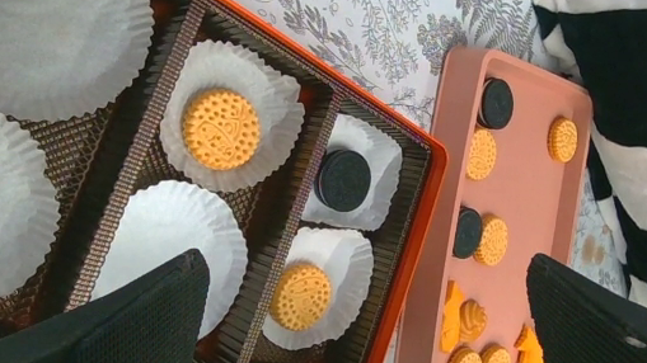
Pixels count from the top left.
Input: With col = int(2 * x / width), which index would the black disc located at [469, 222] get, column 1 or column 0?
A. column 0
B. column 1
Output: B
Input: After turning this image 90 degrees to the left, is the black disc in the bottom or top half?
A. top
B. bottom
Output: A
